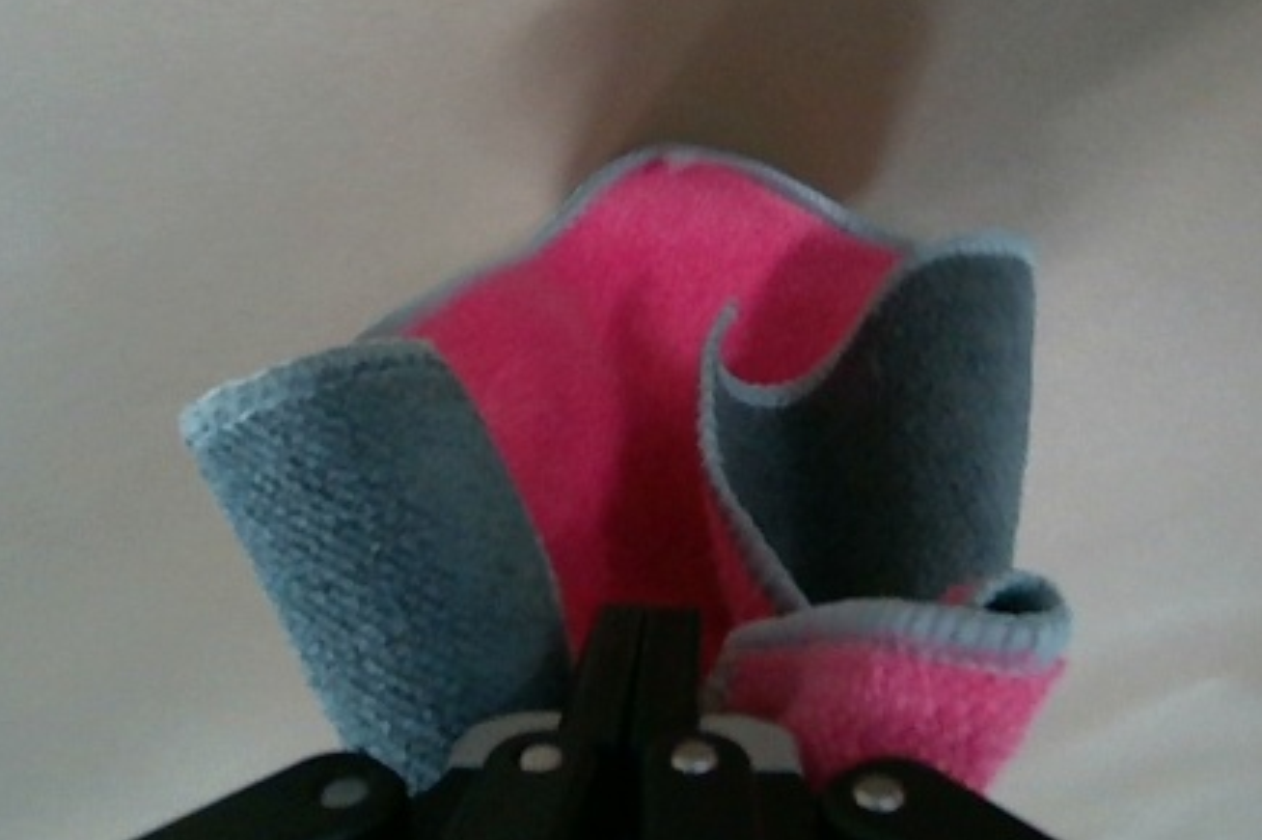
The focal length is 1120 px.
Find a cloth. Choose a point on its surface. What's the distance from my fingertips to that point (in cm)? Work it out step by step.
Where the fingertips would meet: pixel (651, 673), depth ≈ 16.4 cm
Cloth: pixel (727, 404), depth ≈ 20.9 cm
Forward = object depth − fingertip depth = 20.9 − 16.4 = 4.5 cm
Right of the fingertips ≈ 1.1 cm
Down from the fingertips ≈ -3.4 cm
Total distance = √(forward² + right² + down²) = √(4.5² + 1.1² + (-3.4)²) = 5.7 cm
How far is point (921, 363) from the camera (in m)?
0.19
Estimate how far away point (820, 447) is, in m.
0.20
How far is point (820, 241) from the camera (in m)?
0.24
